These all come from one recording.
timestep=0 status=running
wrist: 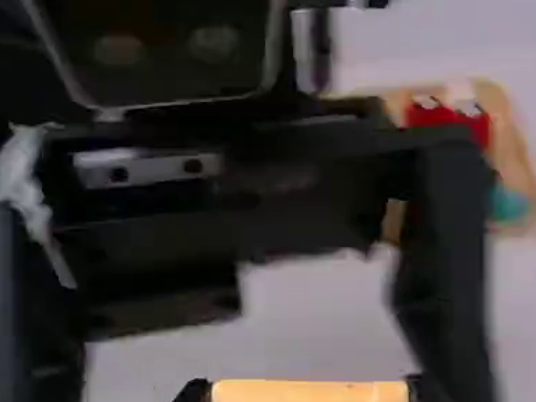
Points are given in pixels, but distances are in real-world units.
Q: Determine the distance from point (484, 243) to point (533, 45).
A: 72.2 cm
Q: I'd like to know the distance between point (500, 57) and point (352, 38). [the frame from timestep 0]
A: 20.8 cm
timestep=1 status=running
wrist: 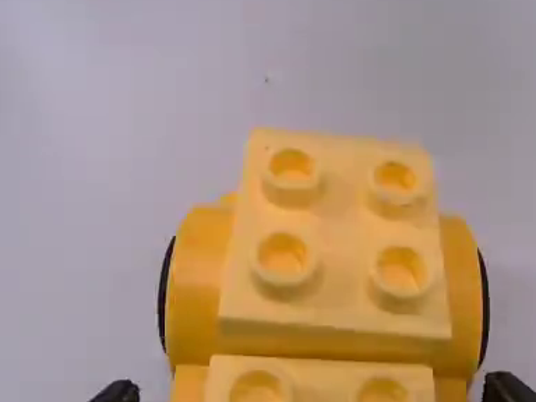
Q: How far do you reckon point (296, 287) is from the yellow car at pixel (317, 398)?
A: 1.5 cm
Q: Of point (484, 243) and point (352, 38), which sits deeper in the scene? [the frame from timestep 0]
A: point (352, 38)
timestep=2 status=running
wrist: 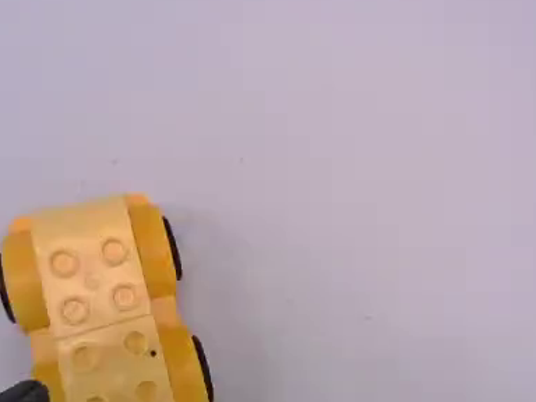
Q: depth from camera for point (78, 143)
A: 23.6 cm
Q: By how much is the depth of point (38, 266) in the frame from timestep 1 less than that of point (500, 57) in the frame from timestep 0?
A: 59.2 cm
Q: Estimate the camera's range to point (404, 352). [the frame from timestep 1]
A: 7.7 cm
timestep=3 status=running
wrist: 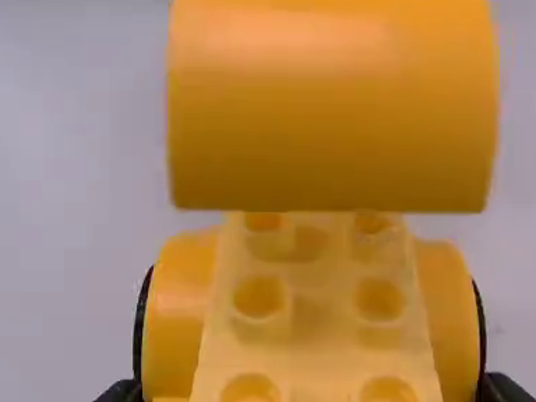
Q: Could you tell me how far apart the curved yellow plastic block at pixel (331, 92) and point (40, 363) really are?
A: 9.9 cm
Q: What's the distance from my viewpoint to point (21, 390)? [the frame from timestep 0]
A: 11.6 cm
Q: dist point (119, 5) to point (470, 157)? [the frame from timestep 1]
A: 14.8 cm
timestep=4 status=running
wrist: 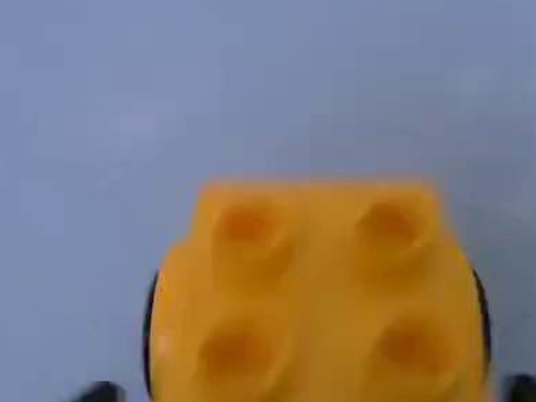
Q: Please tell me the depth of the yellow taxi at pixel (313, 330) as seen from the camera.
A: 7.3 cm
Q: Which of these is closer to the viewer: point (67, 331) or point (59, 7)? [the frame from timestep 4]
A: point (67, 331)
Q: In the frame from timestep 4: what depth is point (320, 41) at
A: 14.5 cm
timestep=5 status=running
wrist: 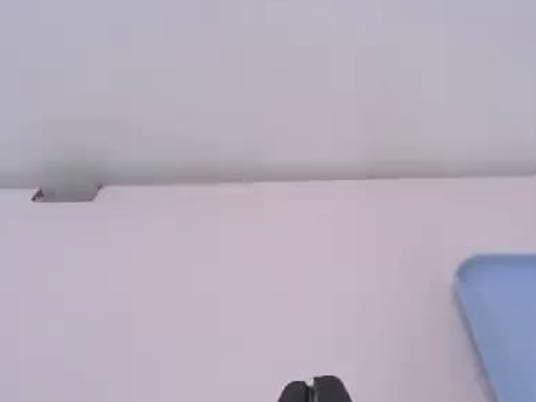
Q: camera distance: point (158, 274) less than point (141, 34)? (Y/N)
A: Y
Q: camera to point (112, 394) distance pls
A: 34.9 cm
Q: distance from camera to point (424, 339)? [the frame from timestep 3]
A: 7.4 cm
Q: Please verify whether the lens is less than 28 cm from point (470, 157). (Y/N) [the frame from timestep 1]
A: Y
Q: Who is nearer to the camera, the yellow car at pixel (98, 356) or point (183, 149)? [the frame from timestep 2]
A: the yellow car at pixel (98, 356)
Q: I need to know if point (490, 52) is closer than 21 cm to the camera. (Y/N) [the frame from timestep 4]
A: Y
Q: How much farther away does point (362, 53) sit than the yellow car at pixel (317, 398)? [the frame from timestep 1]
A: 11.6 cm
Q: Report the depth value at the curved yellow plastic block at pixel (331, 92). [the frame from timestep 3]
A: 5.4 cm
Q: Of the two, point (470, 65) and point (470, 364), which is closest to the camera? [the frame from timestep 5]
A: point (470, 364)
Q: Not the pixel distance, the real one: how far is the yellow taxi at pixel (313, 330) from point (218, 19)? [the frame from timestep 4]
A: 10.4 cm
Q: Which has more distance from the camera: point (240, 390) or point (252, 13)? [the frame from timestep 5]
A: point (252, 13)
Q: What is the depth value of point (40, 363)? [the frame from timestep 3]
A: 12.2 cm
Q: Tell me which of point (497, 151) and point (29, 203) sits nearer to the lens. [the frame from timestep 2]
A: point (29, 203)
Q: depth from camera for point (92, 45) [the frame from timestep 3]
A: 23.3 cm
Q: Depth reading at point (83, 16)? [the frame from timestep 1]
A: 21.6 cm
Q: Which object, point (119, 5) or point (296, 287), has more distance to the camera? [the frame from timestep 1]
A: point (119, 5)
